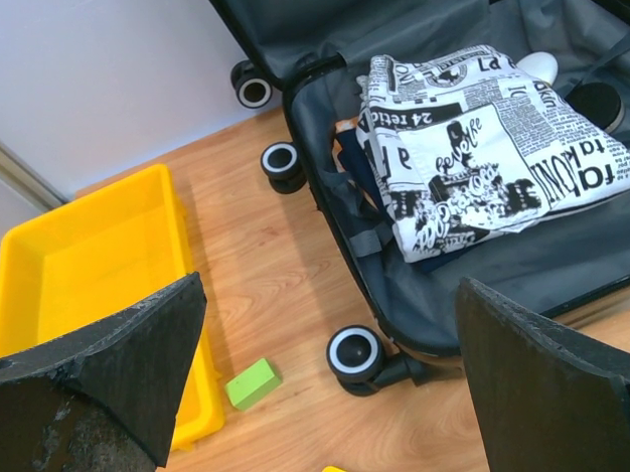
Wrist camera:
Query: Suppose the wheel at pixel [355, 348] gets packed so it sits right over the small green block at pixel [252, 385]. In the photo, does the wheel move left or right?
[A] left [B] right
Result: A
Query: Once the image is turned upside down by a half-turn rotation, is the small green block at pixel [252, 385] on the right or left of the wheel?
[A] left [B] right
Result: B
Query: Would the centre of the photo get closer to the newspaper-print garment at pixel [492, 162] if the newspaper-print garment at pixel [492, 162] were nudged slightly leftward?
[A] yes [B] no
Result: A
